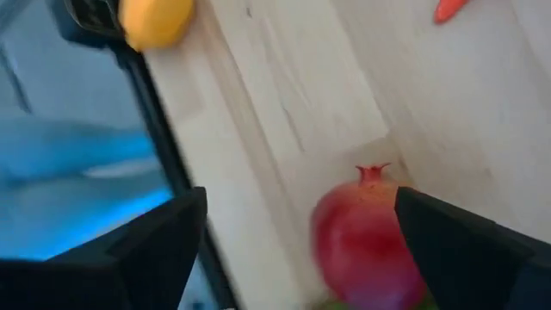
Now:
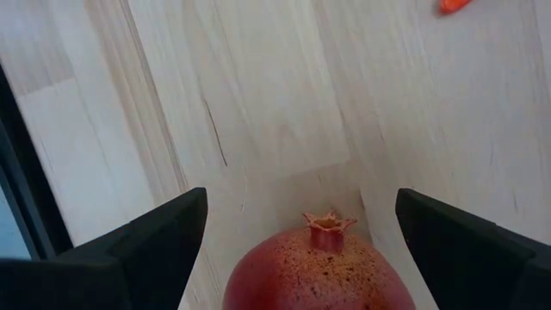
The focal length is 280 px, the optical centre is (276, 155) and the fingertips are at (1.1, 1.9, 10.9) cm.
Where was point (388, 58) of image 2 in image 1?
[405, 61]
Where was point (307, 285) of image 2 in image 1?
[358, 196]
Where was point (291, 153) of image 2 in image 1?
[346, 135]
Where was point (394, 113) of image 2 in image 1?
[417, 98]
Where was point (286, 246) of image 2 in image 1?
[346, 185]
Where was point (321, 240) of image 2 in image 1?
[366, 176]
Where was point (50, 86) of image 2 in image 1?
[193, 119]
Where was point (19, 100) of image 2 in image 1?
[176, 129]
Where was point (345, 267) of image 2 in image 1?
[382, 186]
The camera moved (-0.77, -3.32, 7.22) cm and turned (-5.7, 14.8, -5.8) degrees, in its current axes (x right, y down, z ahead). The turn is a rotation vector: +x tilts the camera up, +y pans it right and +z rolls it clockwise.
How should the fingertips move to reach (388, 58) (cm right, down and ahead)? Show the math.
Match in image 1: (405, 61)
Lens distortion: small
Without the rotation = (405, 61) rotated by (5.7, -14.8, 5.8) degrees = (338, 48)
Parallax in x = 338 - 388 = -50 px
Pixels from centre = 338 - 276 = 62 px
Depth = (focal length * move right - pixels from centre * move ahead) / parallax = (280 * (-0.77) - 62 * 7.22) / (-50) = (-215.6 - 447.64) / (-50) = -663.24 / (-50) = 13.3 cm
Right of the camera = (x - centre x) * depth / focal length = (388 - 276) * 13.3 / 280 = 5.3 cm
Down from the camera = (y - centre y) * depth / focal length = (58 - 155) * 13.3 / 280 = -4.6 cm
Offset = (right, down, depth) - fingertips = (5.3, -4.6, 13.3) - (1.1, 1.9, 10.9) = (4.2, -6.5, 2.4) cm
If I closed now, would that point be between the fingertips? no
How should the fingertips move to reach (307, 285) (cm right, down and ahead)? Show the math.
Match in image 1: (358, 196)
Lens distortion: small
Without the rotation = (358, 196) rotated by (5.7, -14.8, 5.8) degrees = (280, 171)
Parallax in y = 171 - 285 = -114 px
Pixels from centre = 171 - 155 = 16 px
Depth = (focal length * move down - pixels from centre * move ahead) / parallax = (280 * (-3.32) - 16 * 7.22) / (-114) = (-929.6 - 115.52) / (-114) = -1045.12 / (-114) = 9.2 cm
Right of the camera = (x - centre x) * depth / focal length = (307 - 276) * 9.2 / 280 = 1.0 cm
Down from the camera = (y - centre y) * depth / focal length = (285 - 155) * 9.2 / 280 = 4.3 cm
Offset = (right, down, depth) - fingertips = (1.0, 4.3, 9.2) - (1.1, 1.9, 10.9) = (-0.1, 2.4, -1.7) cm
If I closed now, would that point be between the fingertips? maybe
